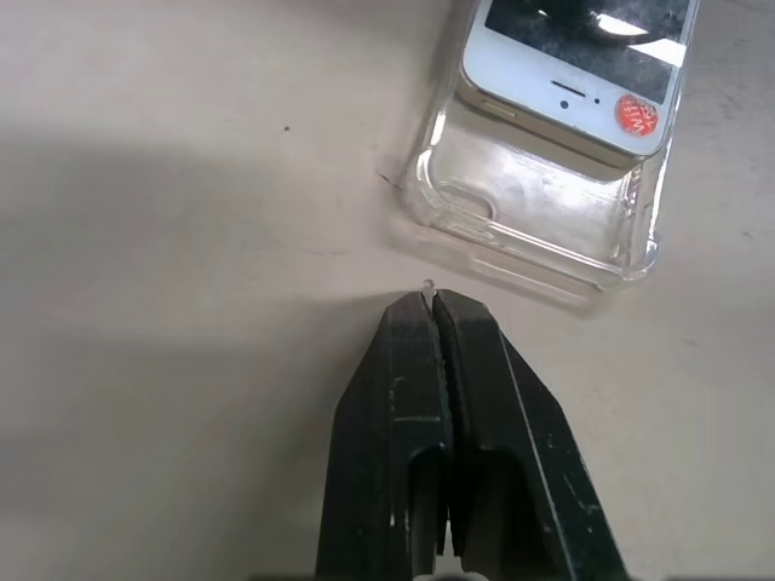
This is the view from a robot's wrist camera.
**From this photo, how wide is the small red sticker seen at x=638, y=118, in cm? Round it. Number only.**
1

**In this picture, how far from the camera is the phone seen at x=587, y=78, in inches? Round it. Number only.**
4

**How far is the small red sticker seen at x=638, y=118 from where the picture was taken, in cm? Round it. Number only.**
11

